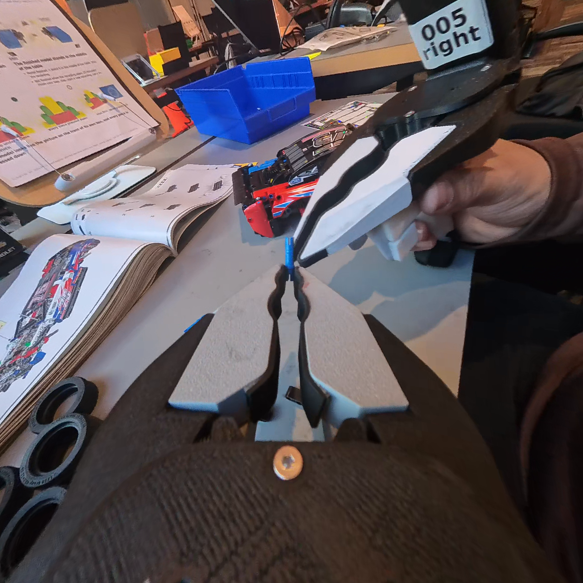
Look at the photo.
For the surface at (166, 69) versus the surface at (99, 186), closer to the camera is the surface at (99, 186).
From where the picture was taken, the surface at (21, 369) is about 220 mm away.
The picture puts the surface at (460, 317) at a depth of 187 mm.
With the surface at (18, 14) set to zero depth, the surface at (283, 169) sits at -94 mm.
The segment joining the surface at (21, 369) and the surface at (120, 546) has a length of 281 mm.
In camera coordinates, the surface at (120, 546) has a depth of 40 mm.
